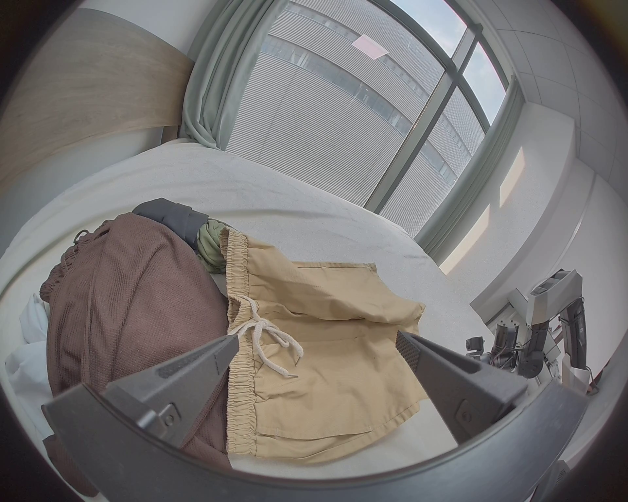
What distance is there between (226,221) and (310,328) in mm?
308

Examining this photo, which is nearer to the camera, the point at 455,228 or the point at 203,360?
the point at 203,360

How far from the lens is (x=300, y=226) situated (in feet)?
1.75

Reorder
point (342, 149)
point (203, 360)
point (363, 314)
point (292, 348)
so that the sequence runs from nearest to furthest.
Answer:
point (203, 360) < point (292, 348) < point (363, 314) < point (342, 149)

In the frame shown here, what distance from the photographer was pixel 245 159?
92.5 cm

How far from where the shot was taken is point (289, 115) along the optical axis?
0.94m

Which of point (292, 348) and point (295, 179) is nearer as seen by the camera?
point (292, 348)

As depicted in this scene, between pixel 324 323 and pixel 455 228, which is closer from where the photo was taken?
pixel 324 323

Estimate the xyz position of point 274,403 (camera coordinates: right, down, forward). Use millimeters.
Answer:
(-44, 172, 148)

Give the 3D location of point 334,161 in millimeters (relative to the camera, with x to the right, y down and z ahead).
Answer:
(158, -697, 1225)

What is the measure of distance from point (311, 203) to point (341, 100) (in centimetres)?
87.1

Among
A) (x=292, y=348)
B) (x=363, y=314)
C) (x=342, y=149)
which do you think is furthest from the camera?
(x=342, y=149)

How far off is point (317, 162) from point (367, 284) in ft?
3.51

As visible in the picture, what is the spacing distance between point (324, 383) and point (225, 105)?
123.3cm

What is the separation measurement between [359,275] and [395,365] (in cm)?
26.2

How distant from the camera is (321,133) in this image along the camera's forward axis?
1065mm

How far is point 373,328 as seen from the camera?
30.6cm

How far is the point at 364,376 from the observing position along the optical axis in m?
0.23

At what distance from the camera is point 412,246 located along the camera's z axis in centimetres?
115.5

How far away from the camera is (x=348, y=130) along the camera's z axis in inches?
42.98

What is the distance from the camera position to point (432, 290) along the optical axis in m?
0.67

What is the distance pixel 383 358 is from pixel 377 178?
148.9cm

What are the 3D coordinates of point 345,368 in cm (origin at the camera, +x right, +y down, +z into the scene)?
(5.0, 18.7, 23.5)
